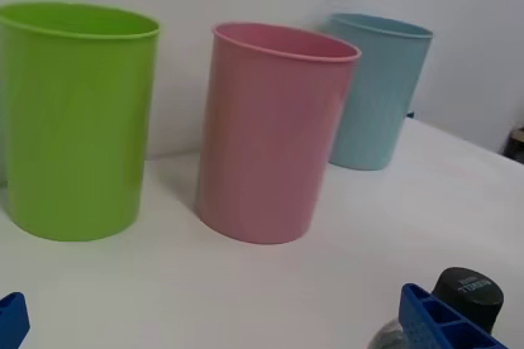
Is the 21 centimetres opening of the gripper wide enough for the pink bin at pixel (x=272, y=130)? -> Yep
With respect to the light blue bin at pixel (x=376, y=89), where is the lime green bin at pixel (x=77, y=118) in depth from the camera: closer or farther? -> closer
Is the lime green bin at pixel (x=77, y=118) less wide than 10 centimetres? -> Nope
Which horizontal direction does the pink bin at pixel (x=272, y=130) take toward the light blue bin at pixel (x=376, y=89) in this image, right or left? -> right
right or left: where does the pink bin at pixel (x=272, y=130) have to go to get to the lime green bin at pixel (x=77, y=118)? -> left
